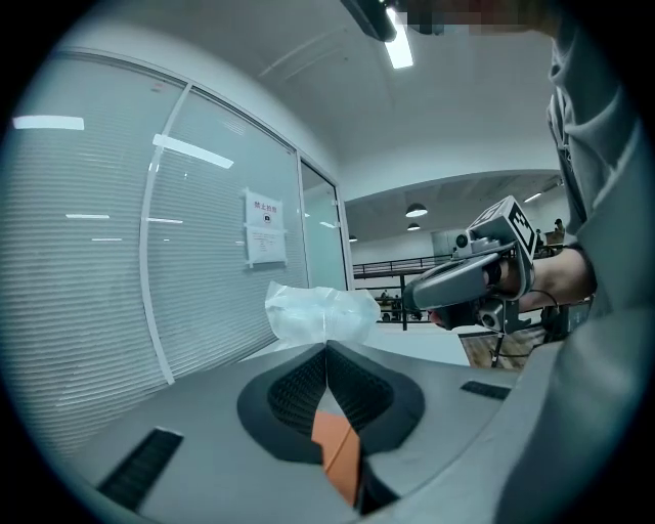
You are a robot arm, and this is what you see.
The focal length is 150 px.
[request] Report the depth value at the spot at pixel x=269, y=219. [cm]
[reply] 101.8
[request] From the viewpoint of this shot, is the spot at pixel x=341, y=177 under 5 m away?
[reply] yes
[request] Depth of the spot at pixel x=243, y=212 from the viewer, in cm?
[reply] 85.2
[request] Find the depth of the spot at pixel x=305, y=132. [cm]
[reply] 154.3
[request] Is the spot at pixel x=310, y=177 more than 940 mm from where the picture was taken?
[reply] yes
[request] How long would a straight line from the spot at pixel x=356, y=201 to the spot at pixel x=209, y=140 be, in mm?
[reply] 2047
